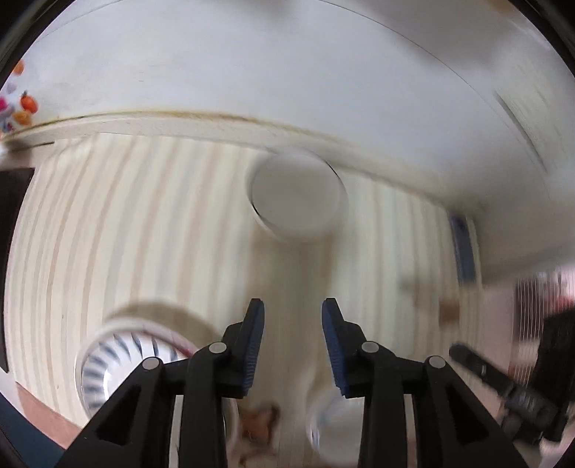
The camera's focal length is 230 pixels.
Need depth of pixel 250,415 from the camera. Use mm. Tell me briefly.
212 millimetres, roughly.
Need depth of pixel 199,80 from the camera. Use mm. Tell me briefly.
213 millimetres, roughly.
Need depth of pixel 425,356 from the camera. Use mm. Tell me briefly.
295 millimetres, roughly.
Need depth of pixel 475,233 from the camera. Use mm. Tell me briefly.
422 millimetres, roughly.
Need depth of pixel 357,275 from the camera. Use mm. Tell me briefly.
305 millimetres, roughly.
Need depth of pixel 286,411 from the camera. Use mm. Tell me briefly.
225 millimetres, roughly.
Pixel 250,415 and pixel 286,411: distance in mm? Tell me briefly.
Somewhere around 47 millimetres.
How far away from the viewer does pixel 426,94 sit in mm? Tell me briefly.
Around 196 millimetres.
